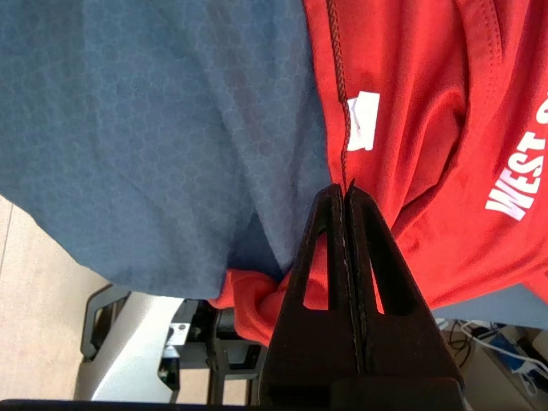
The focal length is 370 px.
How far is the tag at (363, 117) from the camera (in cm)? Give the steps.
Real size ≈ 2.6 cm
Opposite edges: (363, 91), (363, 148)
Size in pixels = 148 - 91 = 57 px
Depth = focal length * real size / size in pixels = 370 * 2.6 / 57 = 16.9 cm
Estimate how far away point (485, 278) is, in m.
0.284
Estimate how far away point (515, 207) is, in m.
0.236
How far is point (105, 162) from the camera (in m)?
0.170
